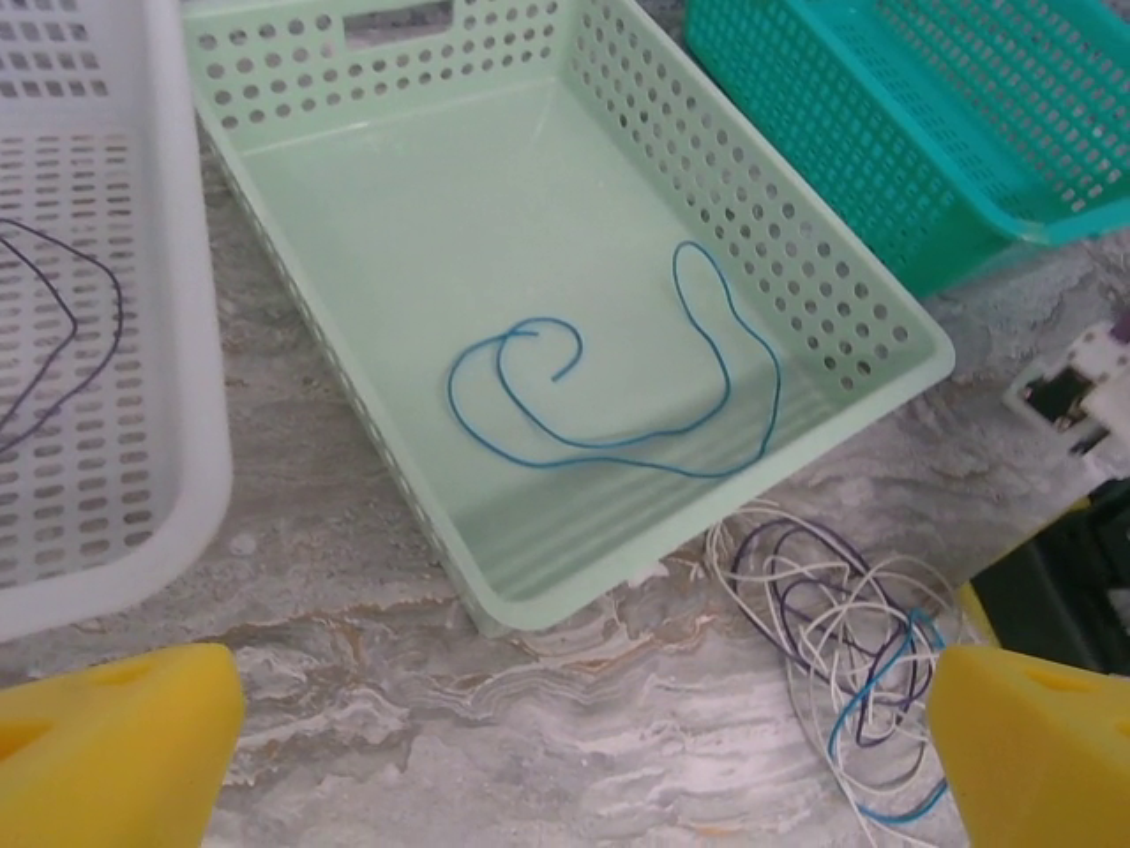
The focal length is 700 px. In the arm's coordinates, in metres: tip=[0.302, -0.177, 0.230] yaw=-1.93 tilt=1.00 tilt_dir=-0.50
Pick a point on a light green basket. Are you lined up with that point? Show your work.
Light green basket: pixel (461, 177)
Where the gripper would land, going straight down: (473, 784)
Error right in the picture ≈ -0.033 m
Error up in the picture ≈ 0.327 m
Picture right, in the arm's axes = (cos(yaw), sin(yaw)) = (cos(-1.93), sin(-1.93)) = (-0.352, -0.936)
Picture up, in the arm's axes = (-sin(yaw), cos(yaw)) = (0.936, -0.352)
Move = error right * picture right + error up * picture up = -0.033 * (-0.352, -0.936) + 0.327 * (0.936, -0.352) = (0.318, -0.084) m
Goal = tip + move = (0.302, -0.177) + (0.318, -0.084) = (0.620, -0.261) m
Length of the move = sqrt(0.318^2 + (-0.084)^2) = 0.329 m
Lined up (within 0.02 m)? 0.329 >= 0.02, so no
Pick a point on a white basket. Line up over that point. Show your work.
White basket: pixel (115, 493)
Where the gripper would land, going straight down: (473, 784)
Error right in the picture ≈ -0.160 m
Error up in the picture ≈ 0.107 m
Picture right, in the arm's axes = (cos(yaw), sin(yaw)) = (cos(-1.93), sin(-1.93)) = (-0.352, -0.936)
Picture up, in the arm's axes = (-sin(yaw), cos(yaw)) = (0.936, -0.352)
Move = error right * picture right + error up * picture up = -0.160 * (-0.352, -0.936) + 0.107 * (0.936, -0.352) = (0.156, 0.112) m
Goal = tip + move = (0.302, -0.177) + (0.156, 0.112) = (0.458, -0.065) m
Length of the move = sqrt(0.156^2 + 0.112^2) = 0.192 m
Lined up before moving (within 0.02 m)? 0.192 >= 0.02, so no
